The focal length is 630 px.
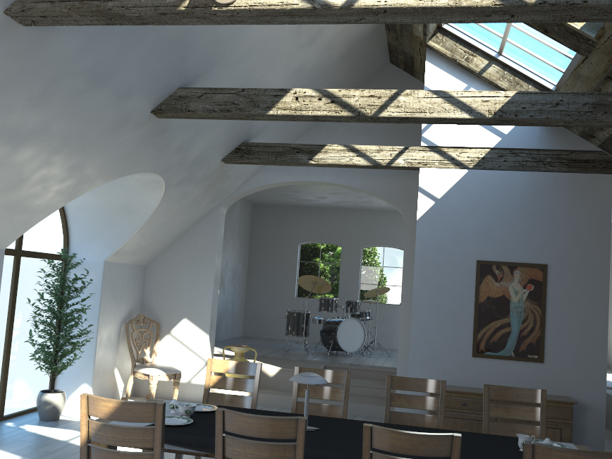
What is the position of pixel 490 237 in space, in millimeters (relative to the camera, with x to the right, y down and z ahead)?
(2015, 93, 6813)

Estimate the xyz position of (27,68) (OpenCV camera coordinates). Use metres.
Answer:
(-1.83, -1.05, 4.13)

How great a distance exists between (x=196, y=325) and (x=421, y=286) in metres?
3.37

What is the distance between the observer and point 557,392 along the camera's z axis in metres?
6.52

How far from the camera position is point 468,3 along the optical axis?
10.3 feet

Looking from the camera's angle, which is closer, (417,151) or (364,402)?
(417,151)

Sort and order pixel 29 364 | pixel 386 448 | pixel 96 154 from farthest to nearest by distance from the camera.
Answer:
pixel 29 364 → pixel 96 154 → pixel 386 448

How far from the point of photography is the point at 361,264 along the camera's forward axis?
13.6 meters

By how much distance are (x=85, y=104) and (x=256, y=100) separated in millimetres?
1394

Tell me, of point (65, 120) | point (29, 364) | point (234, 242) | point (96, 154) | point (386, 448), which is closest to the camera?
point (386, 448)

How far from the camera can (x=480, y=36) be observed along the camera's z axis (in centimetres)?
678

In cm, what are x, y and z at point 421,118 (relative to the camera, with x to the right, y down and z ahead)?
(95, -91, 512)

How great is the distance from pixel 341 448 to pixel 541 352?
3790 millimetres

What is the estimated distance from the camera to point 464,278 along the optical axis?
6.82m

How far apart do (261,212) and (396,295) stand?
11.5 feet

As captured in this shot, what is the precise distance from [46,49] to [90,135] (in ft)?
3.98

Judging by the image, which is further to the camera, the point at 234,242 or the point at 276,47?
the point at 234,242

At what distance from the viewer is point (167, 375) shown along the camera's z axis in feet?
26.5

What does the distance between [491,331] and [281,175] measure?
3.56 meters

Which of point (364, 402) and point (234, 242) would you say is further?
point (234, 242)

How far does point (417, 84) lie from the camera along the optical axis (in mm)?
8431

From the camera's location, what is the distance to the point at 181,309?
28.6 ft

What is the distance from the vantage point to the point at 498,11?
10.4 ft
